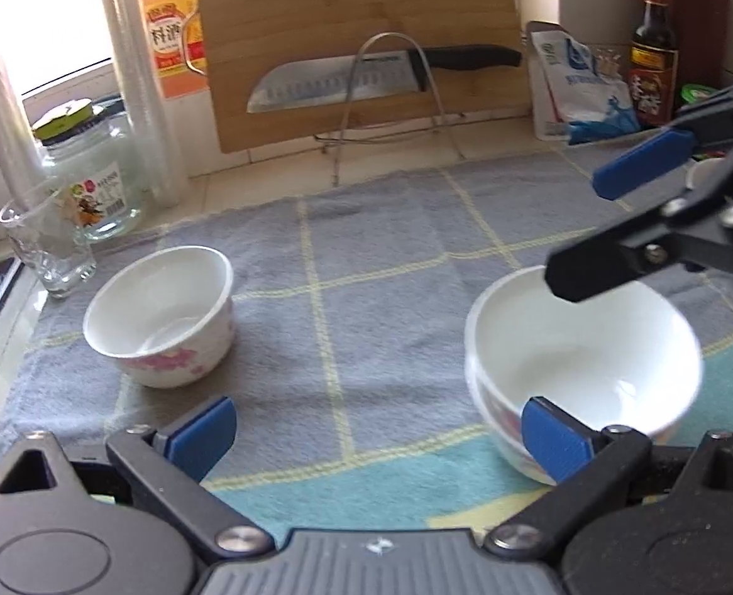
the surface at (x=657, y=53) distance from lens - 45.0 centimeters
the surface at (x=542, y=211) distance from lens - 40.7 centimeters
the surface at (x=379, y=238) distance from lens - 39.6 centimeters
the surface at (x=193, y=300) distance from lens - 33.1 centimeters
the surface at (x=675, y=458) distance from lens - 7.9 centimeters
the surface at (x=130, y=251) distance from lens - 43.4 centimeters
the surface at (x=141, y=265) camera depth - 31.9 centimeters
Euclidean distance the surface at (x=379, y=238) to the surface at (x=141, y=265) - 19.6 centimeters
